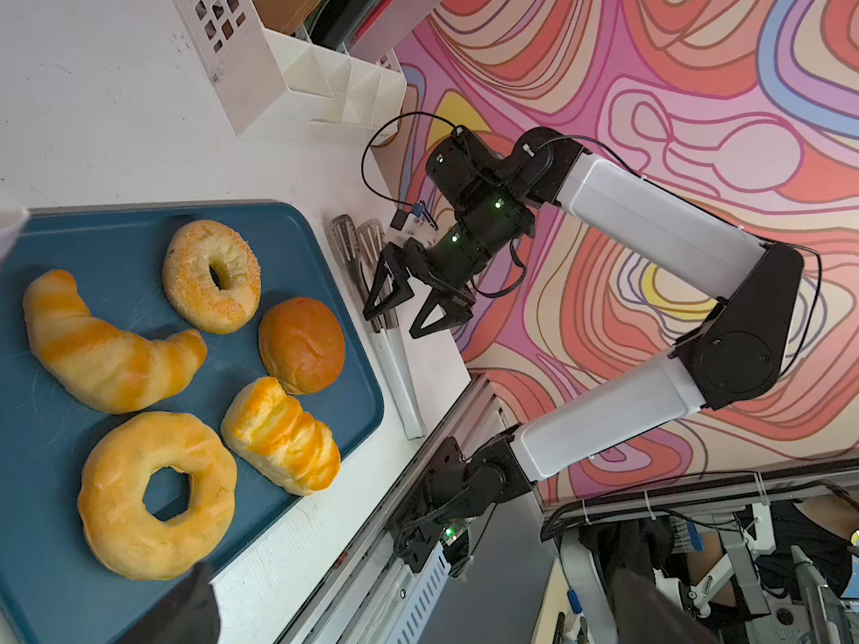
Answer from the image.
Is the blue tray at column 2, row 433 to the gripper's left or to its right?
left
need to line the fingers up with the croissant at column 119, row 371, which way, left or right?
left
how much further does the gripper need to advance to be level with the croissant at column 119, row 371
approx. 7.7 inches
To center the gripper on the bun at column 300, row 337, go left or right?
left
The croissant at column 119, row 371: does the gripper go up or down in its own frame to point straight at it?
down
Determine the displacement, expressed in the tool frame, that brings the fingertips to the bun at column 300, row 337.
left by 4.1 inches, then down by 4.0 inches, then forward by 13.1 inches
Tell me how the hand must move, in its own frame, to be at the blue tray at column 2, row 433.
left by 9.5 inches, then down by 3.0 inches, then forward by 6.2 inches
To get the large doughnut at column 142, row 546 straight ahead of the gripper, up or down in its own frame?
down
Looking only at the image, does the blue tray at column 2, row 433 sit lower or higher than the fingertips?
higher
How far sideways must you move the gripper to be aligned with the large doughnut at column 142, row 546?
left by 6.6 inches
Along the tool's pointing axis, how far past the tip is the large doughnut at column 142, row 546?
approx. 5.6 inches
